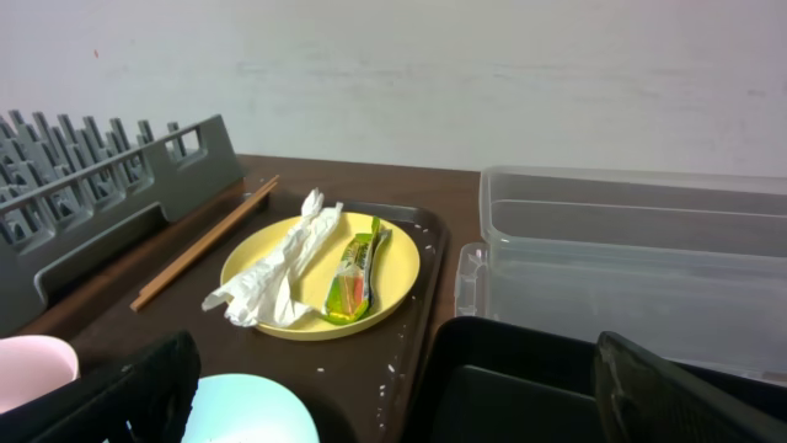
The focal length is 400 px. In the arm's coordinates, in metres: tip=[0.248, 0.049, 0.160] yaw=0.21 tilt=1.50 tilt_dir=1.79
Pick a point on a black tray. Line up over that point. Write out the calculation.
Black tray: at (337, 374)
Going straight down, the gripper lands: below the picture
Offset right in the picture: about -0.050 m
Offset up in the picture: about 0.136 m
Picture right, in the arm's axes = (cos(yaw), sin(yaw)) = (cos(0.21), sin(0.21)) = (0.978, 0.208)
Picture up, in the arm's axes = (-sin(yaw), cos(yaw)) = (-0.208, 0.978)
Move = offset right * picture right + offset up * picture up = -0.050 * (0.978, 0.208) + 0.136 * (-0.208, 0.978) = (-0.077, 0.123) m
Goal = tip + move = (0.248, 0.049) + (-0.077, 0.123) = (0.171, 0.172) m
Length of the move = sqrt((-0.077)^2 + 0.123^2) = 0.145 m
Lined up before moving (within 0.02 m)? 0.145 >= 0.02, so no
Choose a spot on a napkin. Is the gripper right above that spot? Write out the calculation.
Napkin: at (255, 293)
Going straight down, the gripper lands: below the picture
Offset right in the picture: about -0.116 m
Offset up in the picture: about 0.183 m
Picture right, in the arm's axes = (cos(yaw), sin(yaw)) = (cos(0.21), sin(0.21)) = (0.978, 0.208)
Picture up, in the arm's axes = (-sin(yaw), cos(yaw)) = (-0.208, 0.978)
Move = offset right * picture right + offset up * picture up = -0.116 * (0.978, 0.208) + 0.183 * (-0.208, 0.978) = (-0.152, 0.155) m
Goal = tip + move = (0.248, 0.049) + (-0.152, 0.155) = (0.096, 0.204) m
Length of the move = sqrt((-0.152)^2 + 0.155^2) = 0.217 m
Lined up (within 0.02 m)? 0.217 >= 0.02, so no
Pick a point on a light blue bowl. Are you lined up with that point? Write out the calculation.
Light blue bowl: at (247, 410)
Going straight down, the gripper lands: below the picture
Offset right in the picture: about -0.094 m
Offset up in the picture: about 0.086 m
Picture right, in the arm's axes = (cos(yaw), sin(yaw)) = (cos(0.21), sin(0.21)) = (0.978, 0.208)
Picture up, in the arm's axes = (-sin(yaw), cos(yaw)) = (-0.208, 0.978)
Move = offset right * picture right + offset up * picture up = -0.094 * (0.978, 0.208) + 0.086 * (-0.208, 0.978) = (-0.110, 0.065) m
Goal = tip + move = (0.248, 0.049) + (-0.110, 0.065) = (0.138, 0.114) m
Length of the move = sqrt((-0.110)^2 + 0.065^2) = 0.128 m
Lined up (within 0.02 m)? 0.128 >= 0.02, so no
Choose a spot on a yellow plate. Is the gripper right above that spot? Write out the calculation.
Yellow plate: at (397, 260)
Going straight down, the gripper lands: below the picture
Offset right in the picture: about -0.004 m
Offset up in the picture: about 0.261 m
Picture right, in the arm's axes = (cos(yaw), sin(yaw)) = (cos(0.21), sin(0.21)) = (0.978, 0.208)
Picture up, in the arm's axes = (-sin(yaw), cos(yaw)) = (-0.208, 0.978)
Move = offset right * picture right + offset up * picture up = -0.004 * (0.978, 0.208) + 0.261 * (-0.208, 0.978) = (-0.058, 0.254) m
Goal = tip + move = (0.248, 0.049) + (-0.058, 0.254) = (0.190, 0.303) m
Length of the move = sqrt((-0.058)^2 + 0.254^2) = 0.261 m
Lined up (within 0.02 m)? 0.261 >= 0.02, so no
